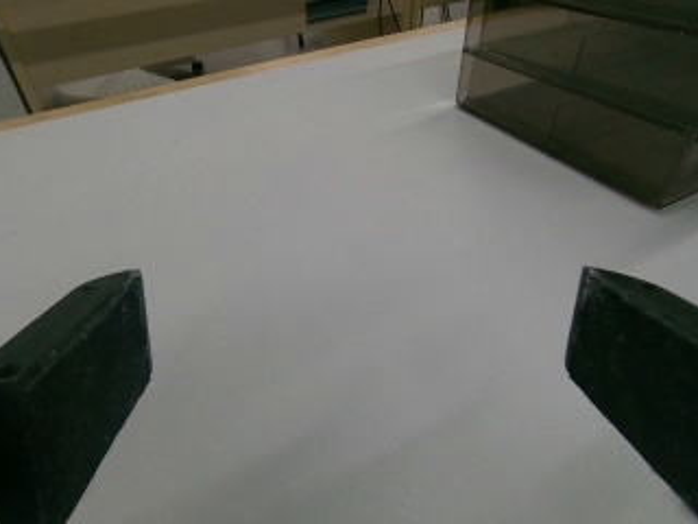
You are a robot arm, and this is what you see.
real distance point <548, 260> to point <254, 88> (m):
0.235
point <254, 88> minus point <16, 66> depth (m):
-0.712
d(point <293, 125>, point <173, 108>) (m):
0.090
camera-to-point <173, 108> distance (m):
0.310
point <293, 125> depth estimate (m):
0.287
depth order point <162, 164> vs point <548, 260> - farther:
point <162, 164>
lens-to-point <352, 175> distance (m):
0.242
